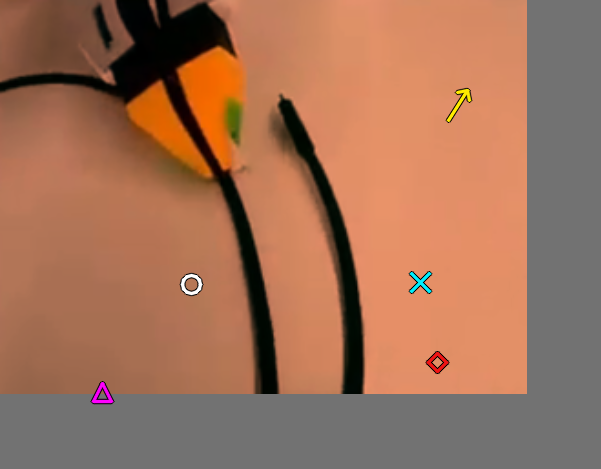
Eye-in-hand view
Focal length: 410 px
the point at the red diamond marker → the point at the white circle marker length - 9.5 centimetres
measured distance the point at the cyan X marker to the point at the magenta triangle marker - 12.6 centimetres
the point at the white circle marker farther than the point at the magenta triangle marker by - 2.8 centimetres
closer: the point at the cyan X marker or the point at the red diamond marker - the point at the red diamond marker
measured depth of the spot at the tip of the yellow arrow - 24.8 centimetres
